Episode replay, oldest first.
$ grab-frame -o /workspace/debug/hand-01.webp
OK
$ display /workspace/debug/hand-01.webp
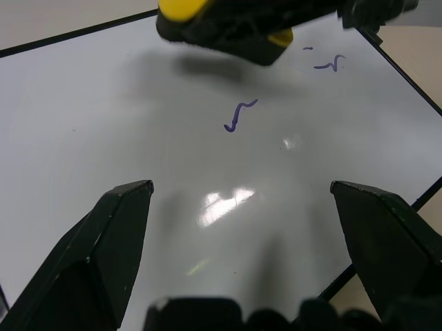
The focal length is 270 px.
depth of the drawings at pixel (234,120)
17.1 centimetres

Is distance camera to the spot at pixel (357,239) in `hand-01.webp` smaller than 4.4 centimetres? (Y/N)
N

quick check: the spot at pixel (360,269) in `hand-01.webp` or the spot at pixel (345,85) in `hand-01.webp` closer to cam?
the spot at pixel (360,269) in `hand-01.webp`

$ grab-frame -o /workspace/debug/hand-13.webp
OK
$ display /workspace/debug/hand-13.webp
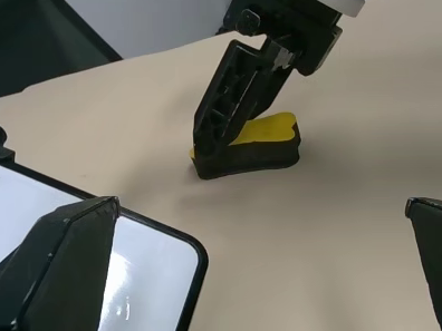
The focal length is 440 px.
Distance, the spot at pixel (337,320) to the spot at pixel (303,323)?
1.6 centimetres

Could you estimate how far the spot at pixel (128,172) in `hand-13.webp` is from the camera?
36.1 centimetres

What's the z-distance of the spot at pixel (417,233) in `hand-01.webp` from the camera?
6.4 centimetres

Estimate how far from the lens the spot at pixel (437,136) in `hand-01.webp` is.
19.5 centimetres

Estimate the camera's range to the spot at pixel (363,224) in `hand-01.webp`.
8.3 centimetres

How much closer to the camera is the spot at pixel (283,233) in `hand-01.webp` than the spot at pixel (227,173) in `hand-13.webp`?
17.6 centimetres

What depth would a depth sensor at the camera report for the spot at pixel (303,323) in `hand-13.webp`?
20.3 centimetres

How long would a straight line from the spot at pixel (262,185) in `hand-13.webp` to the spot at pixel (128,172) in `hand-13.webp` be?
12.1 centimetres

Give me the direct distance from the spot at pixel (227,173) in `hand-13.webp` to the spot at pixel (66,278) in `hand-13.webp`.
24.6 centimetres

